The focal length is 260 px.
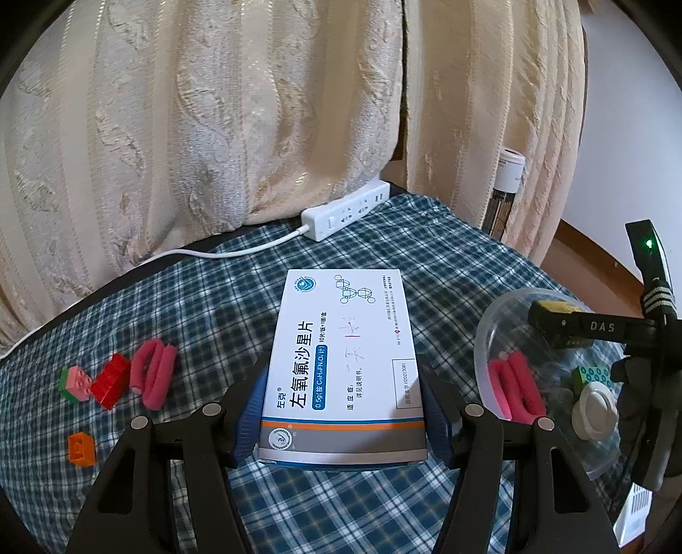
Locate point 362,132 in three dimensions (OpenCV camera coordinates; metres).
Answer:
(0.027, -0.207, 0.302)

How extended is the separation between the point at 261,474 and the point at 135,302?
0.989 ft

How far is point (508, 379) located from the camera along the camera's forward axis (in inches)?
7.33

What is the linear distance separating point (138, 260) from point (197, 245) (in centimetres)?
11.7

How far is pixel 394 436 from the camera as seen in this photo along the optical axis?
0.289 feet

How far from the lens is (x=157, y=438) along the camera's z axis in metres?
0.058

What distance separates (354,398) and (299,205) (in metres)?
0.327

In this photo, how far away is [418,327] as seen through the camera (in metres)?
0.257

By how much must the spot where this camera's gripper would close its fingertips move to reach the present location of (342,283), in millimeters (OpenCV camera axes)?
(0, -38, 7)

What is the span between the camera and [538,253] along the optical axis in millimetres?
1162

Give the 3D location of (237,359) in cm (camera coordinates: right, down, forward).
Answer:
(-10.2, 7.0, 23.6)

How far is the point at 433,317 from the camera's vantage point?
0.873 ft

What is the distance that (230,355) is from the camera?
0.240 m

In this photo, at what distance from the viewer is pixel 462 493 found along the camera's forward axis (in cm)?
4.2

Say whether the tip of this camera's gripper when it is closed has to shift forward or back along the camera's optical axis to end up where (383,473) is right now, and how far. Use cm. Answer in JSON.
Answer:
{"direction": "forward", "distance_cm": 2.8}

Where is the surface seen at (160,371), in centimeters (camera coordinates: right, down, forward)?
(-17.5, 8.0, 20.0)

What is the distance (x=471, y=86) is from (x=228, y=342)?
1.910ft

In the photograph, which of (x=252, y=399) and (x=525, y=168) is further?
(x=525, y=168)

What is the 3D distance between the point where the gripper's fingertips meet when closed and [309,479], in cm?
11.3

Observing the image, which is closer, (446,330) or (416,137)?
(446,330)

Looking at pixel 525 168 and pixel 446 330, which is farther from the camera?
pixel 525 168

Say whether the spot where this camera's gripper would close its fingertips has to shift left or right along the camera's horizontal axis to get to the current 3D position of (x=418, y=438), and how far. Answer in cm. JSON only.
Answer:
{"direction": "right", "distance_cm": 3.0}

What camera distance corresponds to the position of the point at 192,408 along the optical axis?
0.195m

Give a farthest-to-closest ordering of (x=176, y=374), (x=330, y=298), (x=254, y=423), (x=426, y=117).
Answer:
(x=426, y=117), (x=176, y=374), (x=330, y=298), (x=254, y=423)

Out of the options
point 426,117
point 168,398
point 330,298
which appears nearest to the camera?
point 330,298

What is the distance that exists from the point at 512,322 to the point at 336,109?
1.189ft

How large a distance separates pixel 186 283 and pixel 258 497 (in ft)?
0.946
